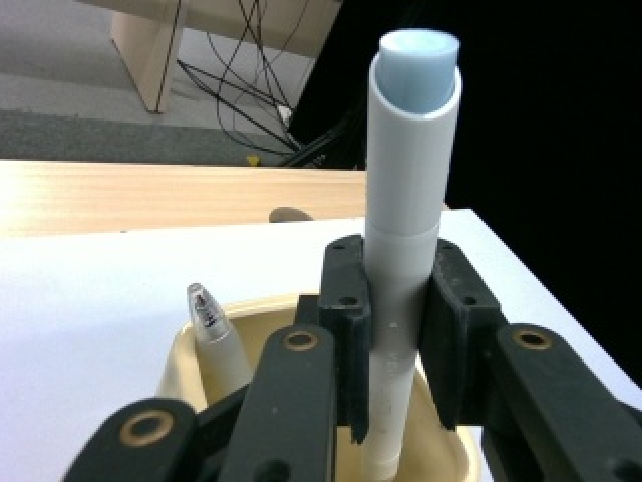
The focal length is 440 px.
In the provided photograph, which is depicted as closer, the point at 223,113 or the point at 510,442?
the point at 510,442

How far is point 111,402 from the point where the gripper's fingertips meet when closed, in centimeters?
17.2

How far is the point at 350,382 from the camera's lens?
0.260 feet

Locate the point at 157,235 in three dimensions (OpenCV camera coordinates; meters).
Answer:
(-0.110, -0.003, 0.304)

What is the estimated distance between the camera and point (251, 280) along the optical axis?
0.308m

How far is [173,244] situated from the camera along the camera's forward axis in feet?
1.000

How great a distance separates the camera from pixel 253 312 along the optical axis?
14.6cm

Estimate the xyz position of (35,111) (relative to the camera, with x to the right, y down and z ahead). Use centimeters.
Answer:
(-89.2, -40.6, 142.5)

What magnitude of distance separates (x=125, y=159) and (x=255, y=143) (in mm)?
548

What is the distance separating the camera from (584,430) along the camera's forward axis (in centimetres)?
4.9

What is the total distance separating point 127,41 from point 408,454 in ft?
6.626

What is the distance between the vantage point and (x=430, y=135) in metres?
0.068

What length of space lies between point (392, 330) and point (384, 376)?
0.018 meters

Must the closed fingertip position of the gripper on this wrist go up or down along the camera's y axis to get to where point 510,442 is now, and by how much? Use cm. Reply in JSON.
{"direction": "down", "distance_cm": 2.5}

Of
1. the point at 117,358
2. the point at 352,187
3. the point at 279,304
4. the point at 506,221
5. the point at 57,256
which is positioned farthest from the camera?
the point at 506,221

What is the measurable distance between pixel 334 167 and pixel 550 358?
4.878 feet

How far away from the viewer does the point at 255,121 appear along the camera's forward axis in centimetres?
193.6

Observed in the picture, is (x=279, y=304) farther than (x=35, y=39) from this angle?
No

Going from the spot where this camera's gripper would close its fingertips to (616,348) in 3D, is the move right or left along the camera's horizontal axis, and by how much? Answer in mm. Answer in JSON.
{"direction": "right", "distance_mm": 676}

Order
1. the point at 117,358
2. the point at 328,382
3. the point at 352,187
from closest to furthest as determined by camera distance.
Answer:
the point at 328,382 → the point at 117,358 → the point at 352,187

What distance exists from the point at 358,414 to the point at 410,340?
2.3 centimetres

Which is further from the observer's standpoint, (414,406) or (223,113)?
(223,113)

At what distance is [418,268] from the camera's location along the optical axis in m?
0.086

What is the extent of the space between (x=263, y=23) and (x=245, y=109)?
1.399 feet

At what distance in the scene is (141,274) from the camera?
276 millimetres

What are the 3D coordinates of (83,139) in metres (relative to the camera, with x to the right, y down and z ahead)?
(-0.748, -0.321, 1.429)

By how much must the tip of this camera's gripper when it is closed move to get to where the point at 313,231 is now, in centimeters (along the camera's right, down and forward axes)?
(-2.3, -1.5, 26.4)
